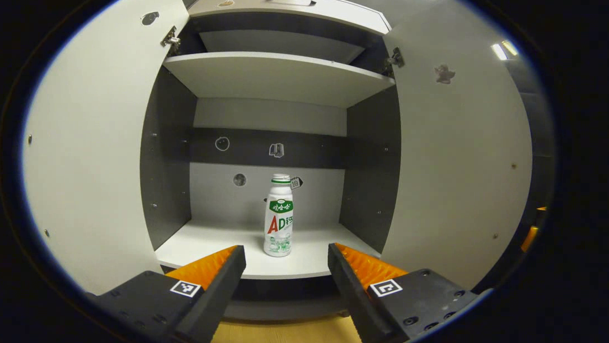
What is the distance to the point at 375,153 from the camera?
17.58 inches

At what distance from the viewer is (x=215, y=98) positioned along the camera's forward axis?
489 mm

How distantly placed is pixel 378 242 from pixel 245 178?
44.5 cm

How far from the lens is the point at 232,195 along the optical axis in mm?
535

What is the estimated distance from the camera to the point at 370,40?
34.2cm

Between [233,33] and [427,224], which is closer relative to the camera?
[427,224]

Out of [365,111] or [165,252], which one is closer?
[165,252]

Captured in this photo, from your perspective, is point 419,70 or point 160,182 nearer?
point 419,70

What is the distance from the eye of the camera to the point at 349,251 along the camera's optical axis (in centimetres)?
13.5

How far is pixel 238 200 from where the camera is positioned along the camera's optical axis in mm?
541

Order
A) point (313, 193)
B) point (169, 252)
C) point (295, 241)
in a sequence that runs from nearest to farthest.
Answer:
point (169, 252) → point (295, 241) → point (313, 193)

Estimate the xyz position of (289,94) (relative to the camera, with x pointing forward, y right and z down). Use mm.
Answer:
(490, -42, -263)

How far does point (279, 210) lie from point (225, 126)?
0.359m

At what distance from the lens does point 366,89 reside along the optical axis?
0.414 meters

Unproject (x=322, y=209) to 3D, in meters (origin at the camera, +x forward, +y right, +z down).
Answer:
(0.621, 0.066, 0.156)

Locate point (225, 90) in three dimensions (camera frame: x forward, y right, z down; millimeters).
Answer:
(439, -229, -271)

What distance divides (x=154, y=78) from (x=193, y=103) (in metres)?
0.276

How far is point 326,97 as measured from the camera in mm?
498

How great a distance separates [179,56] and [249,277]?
1.761ft

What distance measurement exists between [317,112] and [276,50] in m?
0.284

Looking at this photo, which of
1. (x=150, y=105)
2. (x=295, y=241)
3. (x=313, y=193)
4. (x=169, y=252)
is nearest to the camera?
(x=150, y=105)

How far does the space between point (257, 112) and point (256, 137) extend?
96 millimetres

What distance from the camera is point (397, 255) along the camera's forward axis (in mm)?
306
